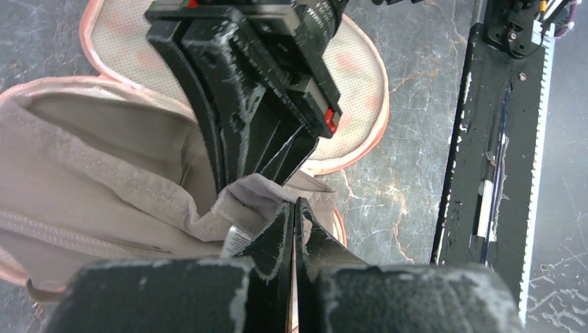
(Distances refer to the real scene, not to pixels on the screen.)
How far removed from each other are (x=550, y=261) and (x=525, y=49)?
28.0 cm

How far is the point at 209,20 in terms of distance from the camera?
119mm

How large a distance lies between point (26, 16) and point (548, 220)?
2.009 ft

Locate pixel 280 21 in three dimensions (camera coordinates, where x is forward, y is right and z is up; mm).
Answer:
(117, -7, 57)

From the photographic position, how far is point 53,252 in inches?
7.10

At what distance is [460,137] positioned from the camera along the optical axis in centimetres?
36.7

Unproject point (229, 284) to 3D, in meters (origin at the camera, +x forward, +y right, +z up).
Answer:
(0.032, -0.008, -0.013)

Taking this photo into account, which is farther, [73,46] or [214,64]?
[73,46]

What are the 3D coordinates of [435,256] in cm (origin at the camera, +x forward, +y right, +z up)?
(33.5, 15.3, -10.0)

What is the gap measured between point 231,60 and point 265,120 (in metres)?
0.052

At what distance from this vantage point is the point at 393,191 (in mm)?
335

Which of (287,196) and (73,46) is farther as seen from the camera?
(73,46)

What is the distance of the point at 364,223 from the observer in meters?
0.321

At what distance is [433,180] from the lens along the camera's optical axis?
350 millimetres

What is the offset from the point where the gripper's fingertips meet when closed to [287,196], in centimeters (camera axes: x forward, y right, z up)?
(-0.6, -0.3, 0.5)

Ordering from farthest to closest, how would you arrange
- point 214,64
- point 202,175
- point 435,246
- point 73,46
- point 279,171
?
point 435,246 → point 73,46 → point 202,175 → point 279,171 → point 214,64

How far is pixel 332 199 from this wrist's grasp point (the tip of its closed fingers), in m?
0.122

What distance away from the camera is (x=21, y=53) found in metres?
0.270

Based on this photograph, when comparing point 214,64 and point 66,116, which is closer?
point 214,64

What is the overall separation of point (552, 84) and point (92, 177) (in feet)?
1.790

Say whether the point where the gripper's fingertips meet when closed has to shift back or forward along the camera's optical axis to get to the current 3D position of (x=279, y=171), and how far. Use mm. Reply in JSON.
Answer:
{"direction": "forward", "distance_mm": 41}

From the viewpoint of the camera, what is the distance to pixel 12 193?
0.156 m

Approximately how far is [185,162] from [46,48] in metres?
0.173

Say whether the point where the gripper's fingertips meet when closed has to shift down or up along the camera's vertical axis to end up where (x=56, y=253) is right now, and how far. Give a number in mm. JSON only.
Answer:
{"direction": "down", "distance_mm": 34}

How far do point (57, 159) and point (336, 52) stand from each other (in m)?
0.284

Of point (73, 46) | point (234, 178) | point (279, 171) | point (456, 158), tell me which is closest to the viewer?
point (234, 178)

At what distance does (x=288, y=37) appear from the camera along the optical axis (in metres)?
0.126
